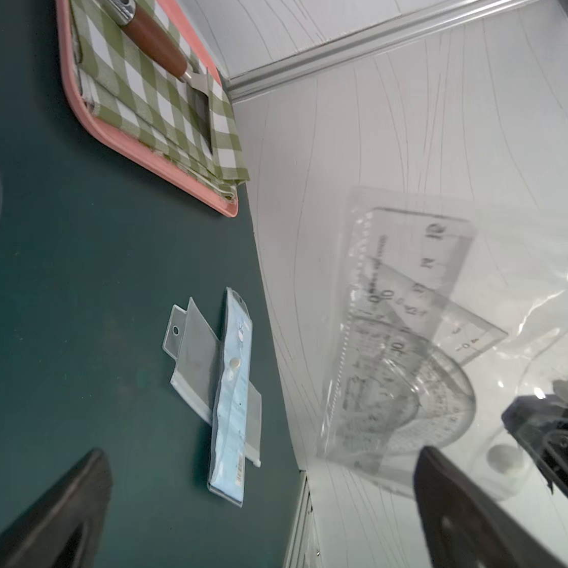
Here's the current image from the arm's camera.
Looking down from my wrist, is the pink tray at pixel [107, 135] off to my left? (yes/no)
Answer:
yes
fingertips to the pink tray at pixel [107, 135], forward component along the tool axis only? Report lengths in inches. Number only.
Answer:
7.6
